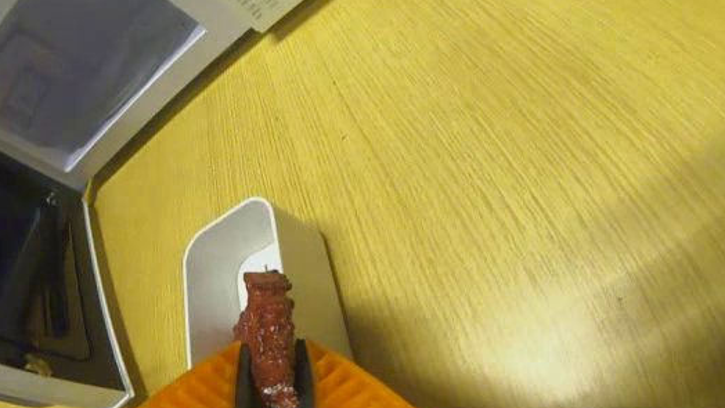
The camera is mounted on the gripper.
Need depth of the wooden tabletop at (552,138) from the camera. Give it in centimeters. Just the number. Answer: 20.3
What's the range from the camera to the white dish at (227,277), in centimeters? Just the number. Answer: 24.8
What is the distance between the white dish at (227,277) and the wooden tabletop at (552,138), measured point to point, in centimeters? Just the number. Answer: 19.2
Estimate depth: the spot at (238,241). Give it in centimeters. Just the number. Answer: 24.3
